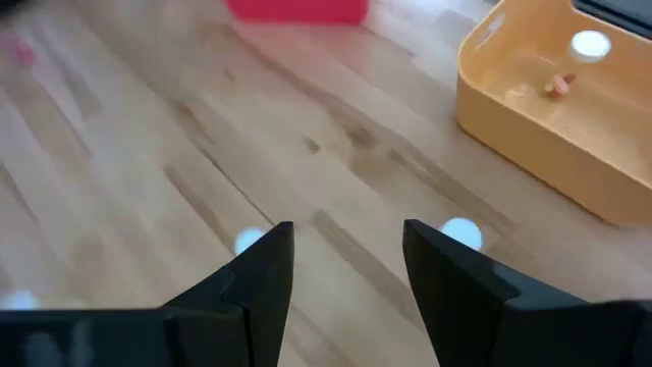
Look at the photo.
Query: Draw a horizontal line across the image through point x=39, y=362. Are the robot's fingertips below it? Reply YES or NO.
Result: NO.
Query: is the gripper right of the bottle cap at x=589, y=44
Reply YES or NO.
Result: NO.
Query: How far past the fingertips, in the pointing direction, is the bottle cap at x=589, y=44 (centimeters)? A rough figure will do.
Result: About 18 cm.
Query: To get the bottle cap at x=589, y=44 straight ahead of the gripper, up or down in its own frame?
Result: Up.
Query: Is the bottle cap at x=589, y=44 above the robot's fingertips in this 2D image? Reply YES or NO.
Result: YES.
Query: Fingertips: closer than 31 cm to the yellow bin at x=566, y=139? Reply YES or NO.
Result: YES.
